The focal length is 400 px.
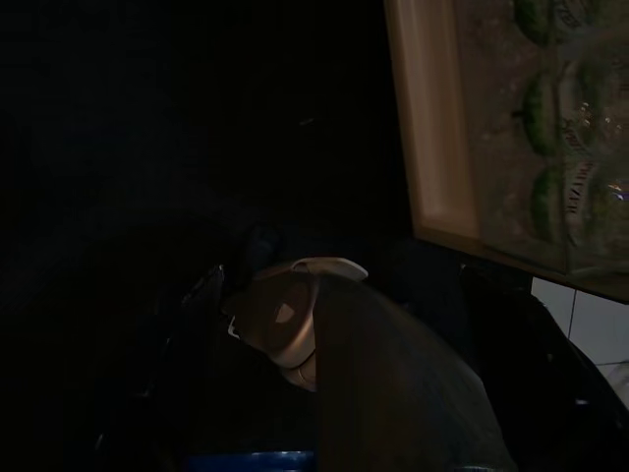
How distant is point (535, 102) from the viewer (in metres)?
0.352

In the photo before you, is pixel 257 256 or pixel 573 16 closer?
pixel 573 16

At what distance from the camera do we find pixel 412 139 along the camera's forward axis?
23.23 inches

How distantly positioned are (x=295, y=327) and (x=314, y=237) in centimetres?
36.0

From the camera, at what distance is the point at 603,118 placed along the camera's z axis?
0.304 m

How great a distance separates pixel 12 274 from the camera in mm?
525

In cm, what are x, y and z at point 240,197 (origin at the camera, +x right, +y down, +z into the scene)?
(-12.0, -5.7, 59.8)

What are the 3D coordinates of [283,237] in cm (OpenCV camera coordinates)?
(-5.7, 0.4, 62.9)

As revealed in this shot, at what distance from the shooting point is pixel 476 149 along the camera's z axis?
51.0cm

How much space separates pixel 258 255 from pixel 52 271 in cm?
28.5

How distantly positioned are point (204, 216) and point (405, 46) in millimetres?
374

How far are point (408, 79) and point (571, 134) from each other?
0.282m

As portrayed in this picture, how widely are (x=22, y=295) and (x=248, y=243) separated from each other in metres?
0.313

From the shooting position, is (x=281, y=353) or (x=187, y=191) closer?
(x=281, y=353)

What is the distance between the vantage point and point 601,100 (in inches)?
11.93

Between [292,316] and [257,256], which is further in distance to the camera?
[257,256]

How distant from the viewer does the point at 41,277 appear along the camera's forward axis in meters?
0.536

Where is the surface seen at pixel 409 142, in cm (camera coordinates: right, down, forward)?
(13.6, -14.1, 59.7)

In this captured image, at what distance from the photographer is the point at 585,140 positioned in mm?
319

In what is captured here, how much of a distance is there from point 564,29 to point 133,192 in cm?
52.8

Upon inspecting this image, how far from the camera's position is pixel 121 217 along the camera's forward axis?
0.552 meters
